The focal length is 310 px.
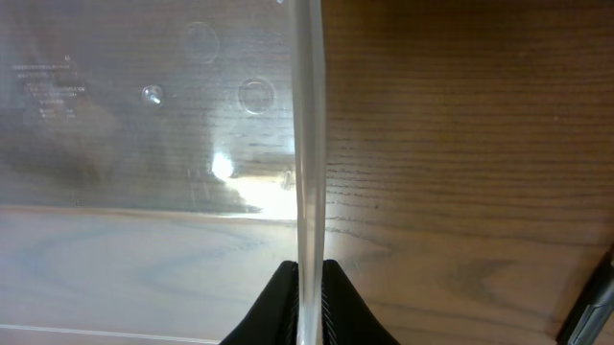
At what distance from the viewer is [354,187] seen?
18.9 centimetres

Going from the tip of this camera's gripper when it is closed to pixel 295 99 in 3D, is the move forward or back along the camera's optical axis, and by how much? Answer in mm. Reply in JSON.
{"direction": "forward", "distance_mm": 75}

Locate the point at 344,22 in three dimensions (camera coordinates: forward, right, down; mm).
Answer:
(152, 20, -73)

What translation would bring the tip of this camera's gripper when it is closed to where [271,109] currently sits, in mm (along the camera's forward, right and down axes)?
(79, -18, -69)

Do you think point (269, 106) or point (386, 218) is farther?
point (386, 218)

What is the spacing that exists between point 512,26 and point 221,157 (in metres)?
0.17

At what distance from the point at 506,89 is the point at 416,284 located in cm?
13.5

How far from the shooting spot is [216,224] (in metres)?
0.21

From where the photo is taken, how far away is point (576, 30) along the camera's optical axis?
5.63 inches

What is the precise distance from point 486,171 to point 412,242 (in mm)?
63

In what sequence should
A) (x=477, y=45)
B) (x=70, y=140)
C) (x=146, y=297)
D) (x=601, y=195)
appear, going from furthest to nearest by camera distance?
(x=146, y=297) → (x=70, y=140) → (x=601, y=195) → (x=477, y=45)

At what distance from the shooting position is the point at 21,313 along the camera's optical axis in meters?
0.28

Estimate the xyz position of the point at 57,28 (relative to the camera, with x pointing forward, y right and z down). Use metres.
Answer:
(0.168, -0.134, -0.078)

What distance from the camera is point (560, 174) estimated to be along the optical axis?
6.77 inches

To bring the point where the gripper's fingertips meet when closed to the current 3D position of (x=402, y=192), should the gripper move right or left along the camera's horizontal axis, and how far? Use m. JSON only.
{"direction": "right", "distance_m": 0.059}

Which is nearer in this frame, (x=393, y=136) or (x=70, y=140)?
(x=393, y=136)

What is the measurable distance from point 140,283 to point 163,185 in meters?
0.10

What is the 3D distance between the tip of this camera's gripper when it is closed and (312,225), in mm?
108

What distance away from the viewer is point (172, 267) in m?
0.23

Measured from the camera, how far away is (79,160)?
201mm

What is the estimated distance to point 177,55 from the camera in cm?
16.7

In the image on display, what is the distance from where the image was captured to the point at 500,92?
0.517 feet

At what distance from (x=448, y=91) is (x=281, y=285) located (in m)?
0.14

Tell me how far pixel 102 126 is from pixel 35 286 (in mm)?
174

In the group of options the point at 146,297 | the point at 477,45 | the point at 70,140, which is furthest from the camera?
the point at 146,297

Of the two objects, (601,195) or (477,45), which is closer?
(477,45)

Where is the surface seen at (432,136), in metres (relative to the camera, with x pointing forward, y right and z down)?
(0.171, 0.070, -0.019)
